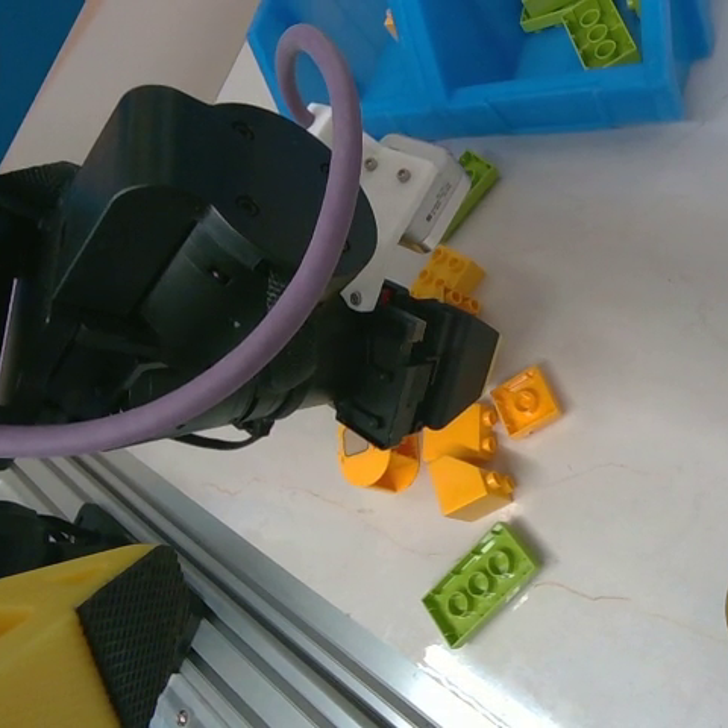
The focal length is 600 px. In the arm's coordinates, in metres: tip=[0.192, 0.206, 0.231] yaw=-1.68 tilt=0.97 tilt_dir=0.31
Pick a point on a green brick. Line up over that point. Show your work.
Green brick: pixel (483, 583)
Going straight down, the gripper lands at: (697, 598)
Gap right in the image ≈ -0.107 m
Gap up in the image ≈ 0.008 m
Image right, in the arm's axes = (cos(yaw), sin(yaw)) = (cos(-1.68), sin(-1.68)) = (-0.109, -0.994)
Image up, in the arm's axes = (-sin(yaw), cos(yaw)) = (0.994, -0.109)
Move = gap right · image right + gap up · image up = -0.107 · (-0.109, -0.994) + 0.008 · (0.994, -0.109) = (0.020, 0.105) m
New position = tip + move = (0.192, 0.206) + (0.020, 0.105) = (0.212, 0.311) m
Distance to move = √(0.020² + 0.105²) = 0.107 m
Lined up to begin with (within 0.02 m)? 0.107 ≥ 0.02, so no
